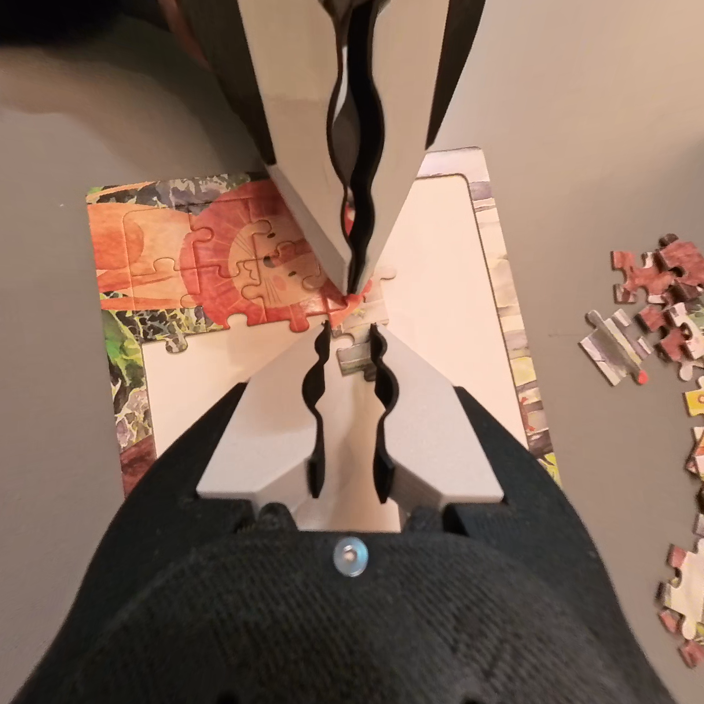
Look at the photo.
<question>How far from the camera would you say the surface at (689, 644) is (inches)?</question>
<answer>About 6.1in.</answer>
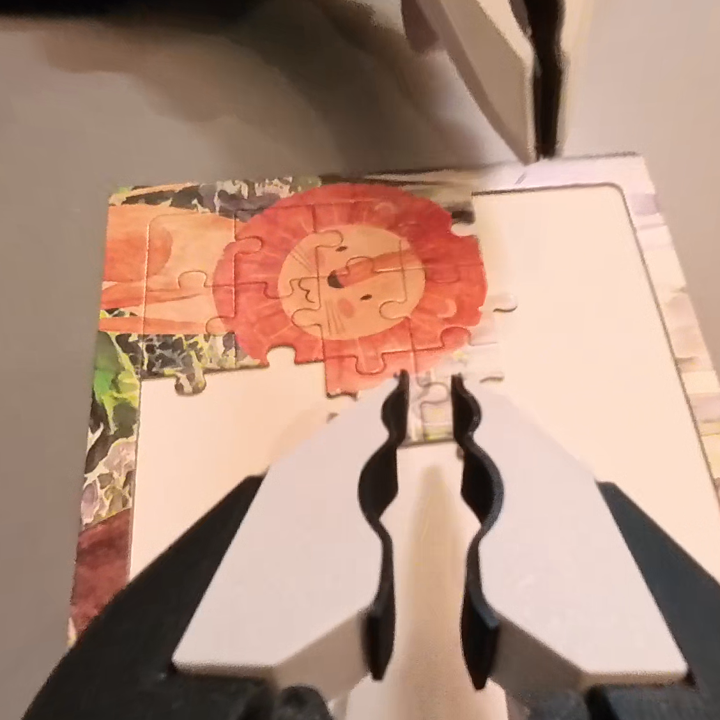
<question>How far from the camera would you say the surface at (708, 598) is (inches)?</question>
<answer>About 2.4in.</answer>
